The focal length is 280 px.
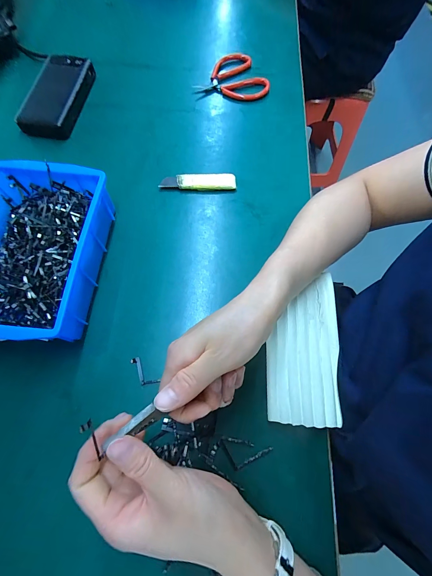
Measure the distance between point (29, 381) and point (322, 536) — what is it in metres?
0.329

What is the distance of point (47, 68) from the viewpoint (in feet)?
1.474

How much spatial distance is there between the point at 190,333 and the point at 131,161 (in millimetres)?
317

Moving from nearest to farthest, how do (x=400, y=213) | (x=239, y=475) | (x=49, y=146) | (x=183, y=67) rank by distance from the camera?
(x=239, y=475) < (x=400, y=213) < (x=49, y=146) < (x=183, y=67)

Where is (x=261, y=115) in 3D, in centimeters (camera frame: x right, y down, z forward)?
(7.4, -28.2, 45.1)

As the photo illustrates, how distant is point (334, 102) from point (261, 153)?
2.329ft

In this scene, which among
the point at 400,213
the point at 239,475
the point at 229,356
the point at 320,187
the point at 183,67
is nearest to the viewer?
the point at 229,356

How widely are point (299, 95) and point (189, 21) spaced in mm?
312

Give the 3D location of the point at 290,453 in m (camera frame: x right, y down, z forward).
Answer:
(0.074, 0.167, 0.277)

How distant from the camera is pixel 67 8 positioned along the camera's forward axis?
56.9 cm

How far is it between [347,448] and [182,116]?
1.653 ft

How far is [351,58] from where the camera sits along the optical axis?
2.585 feet

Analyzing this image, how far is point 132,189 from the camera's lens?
39.3cm

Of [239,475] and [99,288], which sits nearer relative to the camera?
[239,475]

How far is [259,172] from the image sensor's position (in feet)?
1.343

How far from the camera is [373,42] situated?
2.445 feet

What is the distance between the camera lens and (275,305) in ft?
0.757

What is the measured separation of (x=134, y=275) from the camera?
0.341 metres

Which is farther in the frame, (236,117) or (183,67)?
(183,67)

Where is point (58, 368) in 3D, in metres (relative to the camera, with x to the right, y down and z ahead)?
(-0.172, 0.087, 0.300)

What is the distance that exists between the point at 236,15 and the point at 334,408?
72.1 centimetres

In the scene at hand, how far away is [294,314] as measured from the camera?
319mm
